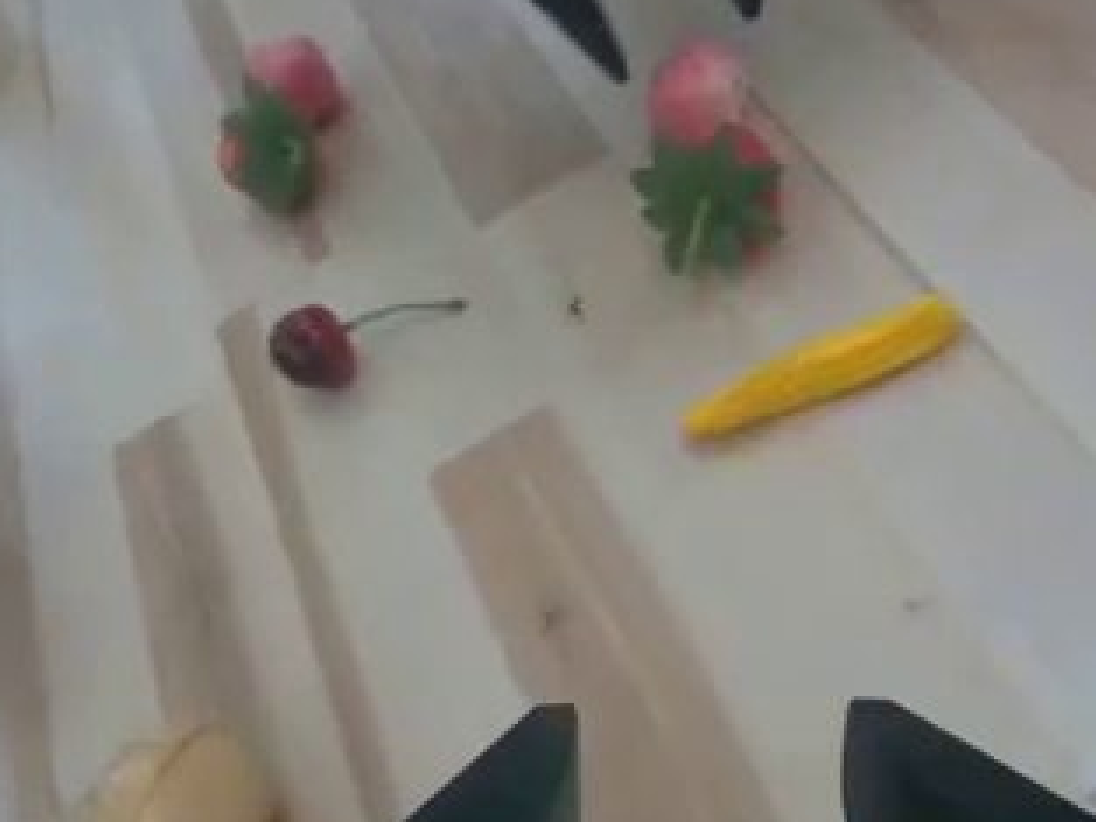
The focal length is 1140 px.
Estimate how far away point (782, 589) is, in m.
0.251
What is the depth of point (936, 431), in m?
0.257
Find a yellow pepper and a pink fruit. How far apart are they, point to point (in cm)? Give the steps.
Yellow pepper: at (877, 348), depth ≈ 26.3 cm
Pink fruit: at (698, 85), depth ≈ 30.9 cm
Difference across the image ≈ 8.8 cm
Depth difference = 30.9 - 26.3 = 4.6 cm
Total distance = sqrt(difference across the image^2 + depth difference^2) = sqrt(8.8^2 + 4.6^2) = 9.9 cm
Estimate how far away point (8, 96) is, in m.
0.481
